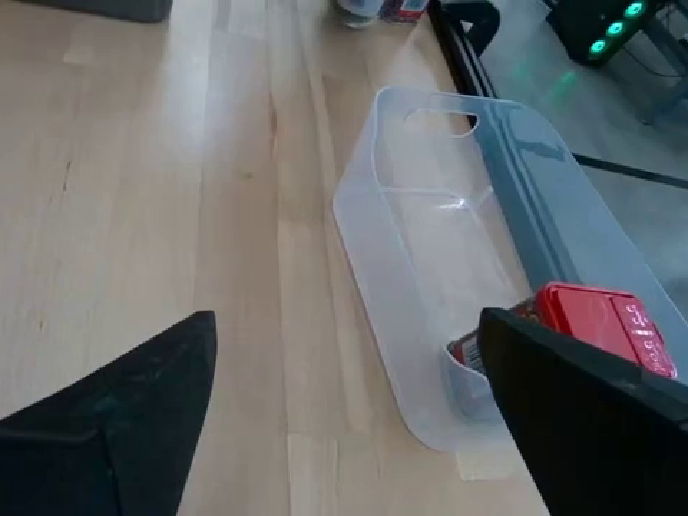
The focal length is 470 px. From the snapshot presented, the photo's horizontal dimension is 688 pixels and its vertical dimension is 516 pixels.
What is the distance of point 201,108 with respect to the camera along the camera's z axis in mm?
315

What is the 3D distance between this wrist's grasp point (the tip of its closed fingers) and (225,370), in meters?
0.136

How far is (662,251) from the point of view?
215.8 centimetres

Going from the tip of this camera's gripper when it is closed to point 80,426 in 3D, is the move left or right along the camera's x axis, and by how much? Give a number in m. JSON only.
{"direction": "left", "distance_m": 0.034}

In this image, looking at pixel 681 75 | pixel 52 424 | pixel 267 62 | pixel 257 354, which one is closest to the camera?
pixel 52 424

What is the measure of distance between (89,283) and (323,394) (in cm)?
13.0

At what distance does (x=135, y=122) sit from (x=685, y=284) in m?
2.390

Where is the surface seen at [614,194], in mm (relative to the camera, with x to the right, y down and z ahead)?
(1229, -292, 2259)

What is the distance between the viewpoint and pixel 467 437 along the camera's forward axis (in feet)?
0.864

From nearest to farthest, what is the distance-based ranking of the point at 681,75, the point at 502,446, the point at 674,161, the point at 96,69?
the point at 502,446 → the point at 96,69 → the point at 674,161 → the point at 681,75

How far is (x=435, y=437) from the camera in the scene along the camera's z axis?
25.4 centimetres

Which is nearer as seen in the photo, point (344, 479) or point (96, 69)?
point (344, 479)

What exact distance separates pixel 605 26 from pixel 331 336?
322.6 cm

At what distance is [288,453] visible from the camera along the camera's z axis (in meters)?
0.219

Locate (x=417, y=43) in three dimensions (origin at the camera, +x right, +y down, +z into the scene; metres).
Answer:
(0.074, -0.219, 0.488)

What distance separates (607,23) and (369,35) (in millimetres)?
2966

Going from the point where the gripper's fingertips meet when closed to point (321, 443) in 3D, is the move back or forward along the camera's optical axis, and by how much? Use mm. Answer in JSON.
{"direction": "forward", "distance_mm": 119}

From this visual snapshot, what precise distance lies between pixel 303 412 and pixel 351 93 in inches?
10.56

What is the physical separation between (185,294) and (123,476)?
18.3 centimetres

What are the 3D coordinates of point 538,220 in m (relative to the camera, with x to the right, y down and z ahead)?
(0.145, -0.029, 0.366)

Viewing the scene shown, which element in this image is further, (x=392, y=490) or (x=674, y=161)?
(x=674, y=161)

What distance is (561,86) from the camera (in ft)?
8.734

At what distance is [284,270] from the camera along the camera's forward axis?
0.273 m

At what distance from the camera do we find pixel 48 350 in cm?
19.7

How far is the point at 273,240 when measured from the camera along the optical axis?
281mm

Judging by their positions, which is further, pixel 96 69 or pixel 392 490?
pixel 96 69

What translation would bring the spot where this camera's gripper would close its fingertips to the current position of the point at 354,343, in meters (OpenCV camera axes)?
(0.005, 0.029, 0.157)
